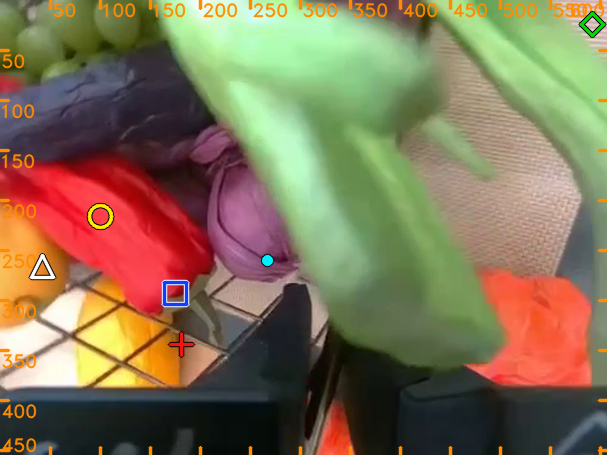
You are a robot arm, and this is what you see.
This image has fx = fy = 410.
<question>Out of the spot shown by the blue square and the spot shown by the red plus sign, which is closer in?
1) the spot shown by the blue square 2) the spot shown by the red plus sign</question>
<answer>1</answer>
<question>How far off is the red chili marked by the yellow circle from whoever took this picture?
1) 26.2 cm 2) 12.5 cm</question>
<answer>2</answer>
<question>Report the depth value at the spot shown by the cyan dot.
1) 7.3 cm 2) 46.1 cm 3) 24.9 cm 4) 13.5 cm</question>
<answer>4</answer>
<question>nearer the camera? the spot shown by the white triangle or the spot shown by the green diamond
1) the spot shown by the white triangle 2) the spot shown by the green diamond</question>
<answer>1</answer>
